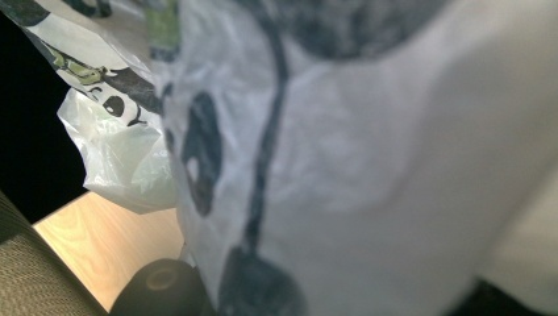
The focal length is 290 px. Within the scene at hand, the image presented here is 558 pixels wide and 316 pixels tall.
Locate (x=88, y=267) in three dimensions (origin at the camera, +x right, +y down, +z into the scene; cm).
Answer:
(-26.2, 15.2, 39.2)

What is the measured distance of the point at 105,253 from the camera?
1.335ft

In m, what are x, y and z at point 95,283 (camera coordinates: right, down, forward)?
(-0.239, 0.165, 0.371)

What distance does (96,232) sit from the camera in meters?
0.443

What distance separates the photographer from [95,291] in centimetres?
36.2

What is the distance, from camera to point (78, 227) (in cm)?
46.0

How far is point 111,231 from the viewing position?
0.441 metres

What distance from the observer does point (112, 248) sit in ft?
1.351

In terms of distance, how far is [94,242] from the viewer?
1.402 feet

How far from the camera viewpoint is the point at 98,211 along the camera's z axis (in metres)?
0.483

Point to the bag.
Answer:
(342, 150)
